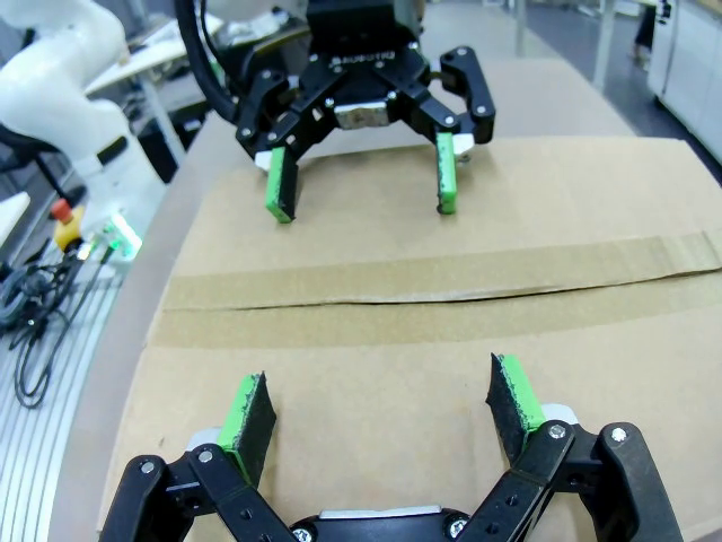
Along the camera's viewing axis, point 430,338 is 17 cm out.
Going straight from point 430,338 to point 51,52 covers 57 cm.
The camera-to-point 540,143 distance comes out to 24 cm.
